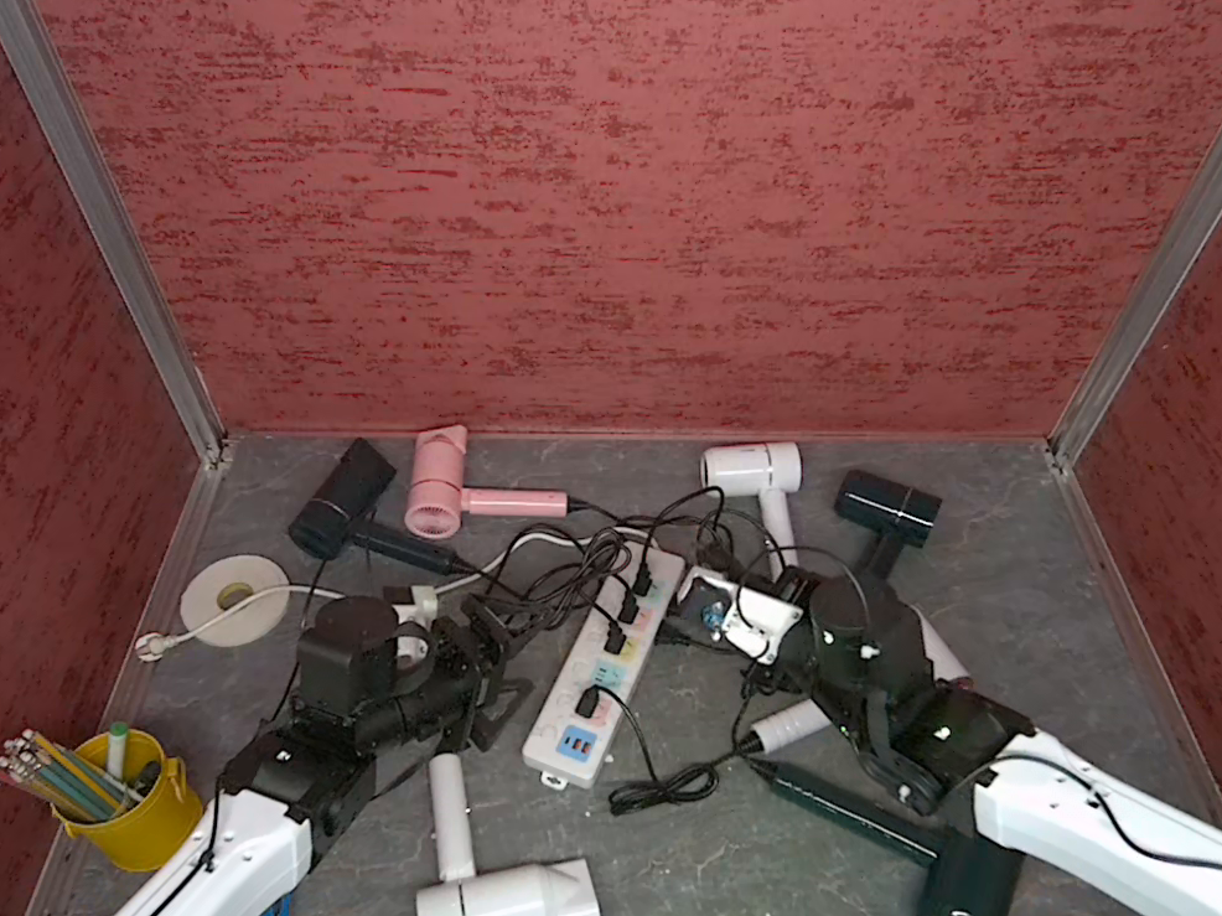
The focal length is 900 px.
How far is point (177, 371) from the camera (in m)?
1.147
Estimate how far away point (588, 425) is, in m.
1.254
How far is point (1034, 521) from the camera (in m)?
1.157
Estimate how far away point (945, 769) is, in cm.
56.0
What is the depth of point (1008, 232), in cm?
101.9
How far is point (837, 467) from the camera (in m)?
1.202
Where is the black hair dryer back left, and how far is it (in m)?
(322, 527), 1.071 m
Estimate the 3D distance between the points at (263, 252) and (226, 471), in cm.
32.4
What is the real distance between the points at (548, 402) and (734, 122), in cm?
45.2
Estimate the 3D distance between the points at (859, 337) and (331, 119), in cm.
65.9
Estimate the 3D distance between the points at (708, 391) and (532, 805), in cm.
58.7
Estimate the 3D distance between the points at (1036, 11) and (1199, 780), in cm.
80.7
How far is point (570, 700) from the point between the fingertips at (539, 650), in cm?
17.6
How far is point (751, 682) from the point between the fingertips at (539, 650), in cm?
19.0
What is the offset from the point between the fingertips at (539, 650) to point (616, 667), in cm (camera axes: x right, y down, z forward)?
7.1, 4.5, 18.8
